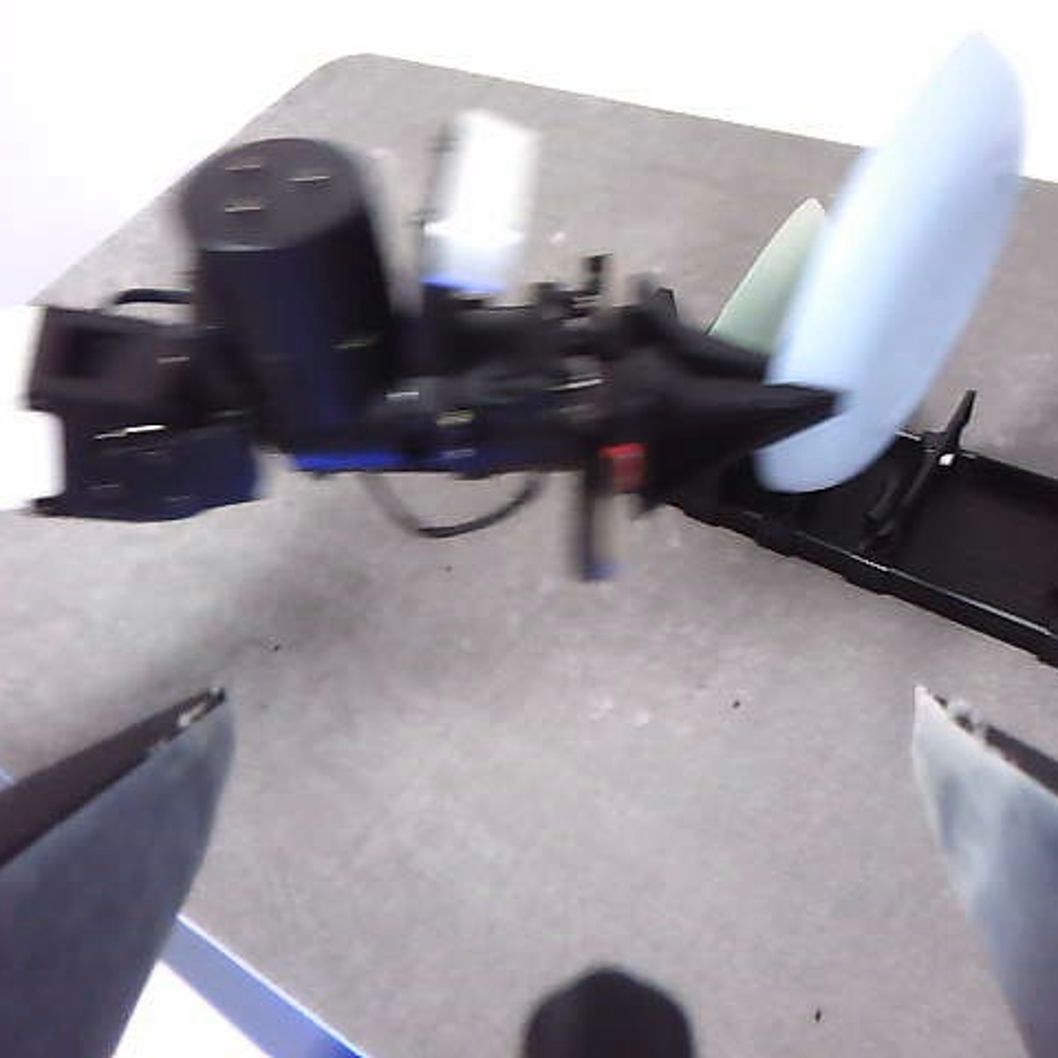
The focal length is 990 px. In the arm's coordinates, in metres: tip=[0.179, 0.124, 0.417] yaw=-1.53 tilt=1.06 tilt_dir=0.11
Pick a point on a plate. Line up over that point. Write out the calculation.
Plate: pixel (898, 276)
Going straight down, the gripper lands: below the image
Error right in the image ≈ 0.097 m
Error up in the image ≈ 0.240 m
Image right, in the arm's axes = (cos(yaw), sin(yaw)) = (cos(-1.53), sin(-1.53)) = (0.041, -0.999)
Image up, in the arm's axes = (-sin(yaw), cos(yaw)) = (0.999, 0.041)
Move = error right × image right + error up × image up = 0.097 × (0.041, -0.999) + 0.240 × (0.999, 0.041) = (0.244, -0.087) m
Target = tip + move = (0.179, 0.124) + (0.244, -0.087) = (0.423, 0.037) m
Length of the move = √(0.244² + (-0.087)²) = 0.259 m
Lined up before the move (within 0.02 m)? 0.259 ≥ 0.02, so no
